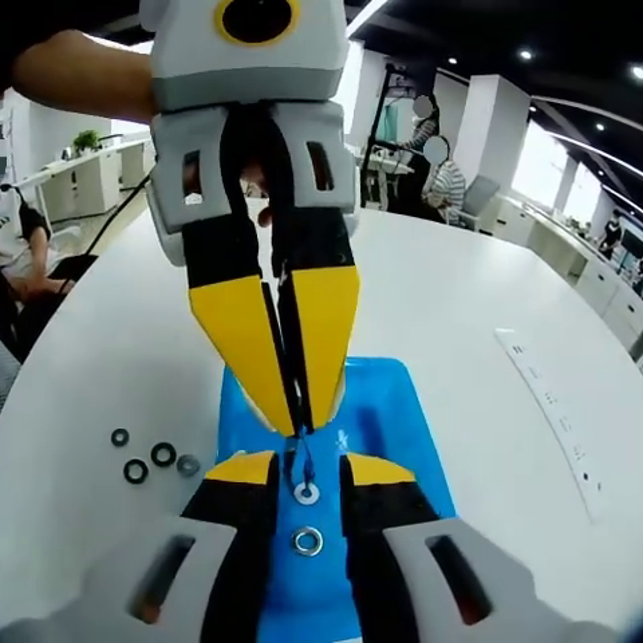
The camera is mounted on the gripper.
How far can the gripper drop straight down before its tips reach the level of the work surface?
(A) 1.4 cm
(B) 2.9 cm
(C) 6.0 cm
(C) 6.0 cm
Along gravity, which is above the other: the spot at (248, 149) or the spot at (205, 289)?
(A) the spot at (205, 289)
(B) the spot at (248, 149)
(B) the spot at (248, 149)
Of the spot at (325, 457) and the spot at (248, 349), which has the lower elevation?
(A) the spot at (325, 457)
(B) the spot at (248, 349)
(A) the spot at (325, 457)
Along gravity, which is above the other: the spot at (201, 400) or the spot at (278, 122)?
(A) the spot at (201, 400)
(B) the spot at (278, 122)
(B) the spot at (278, 122)
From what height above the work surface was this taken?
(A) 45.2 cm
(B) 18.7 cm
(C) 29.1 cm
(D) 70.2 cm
(B) 18.7 cm
